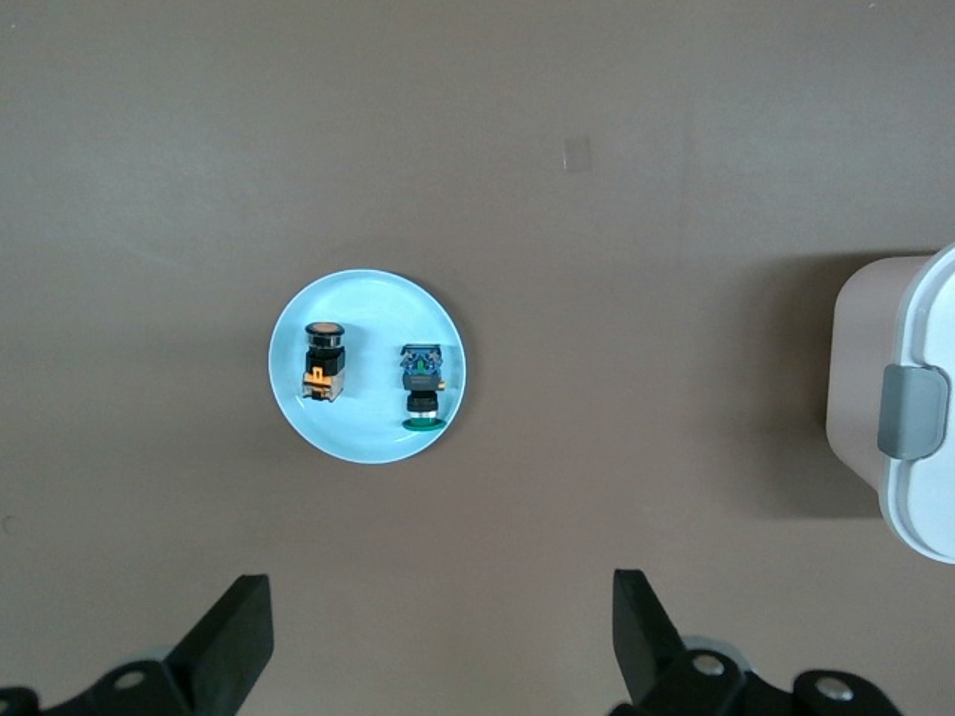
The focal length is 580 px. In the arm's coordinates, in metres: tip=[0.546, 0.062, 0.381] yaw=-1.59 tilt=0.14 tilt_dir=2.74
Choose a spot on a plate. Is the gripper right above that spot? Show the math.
Plate: at (366, 433)
Going straight down, the gripper lands at: (493, 340)
Error right in the picture ~ -0.125 m
Error up in the picture ~ -0.091 m
Picture right, in the arm's axes = (cos(yaw), sin(yaw)) = (cos(-1.59), sin(-1.59)) = (-0.019, -1.000)
Picture up, in the arm's axes = (-sin(yaw), cos(yaw)) = (1.000, -0.019)
Move = error right * picture right + error up * picture up = -0.125 * (-0.019, -1.000) + (-0.091) * (1.000, -0.019) = (-0.089, 0.127) m
Goal = tip + move = (0.546, 0.062) + (-0.089, 0.127) = (0.457, 0.189) m
Length of the move = sqrt((-0.089)**2 + 0.127**2) = 0.155 m
Lined up (within 0.02 m)? 0.155 >= 0.02, so no
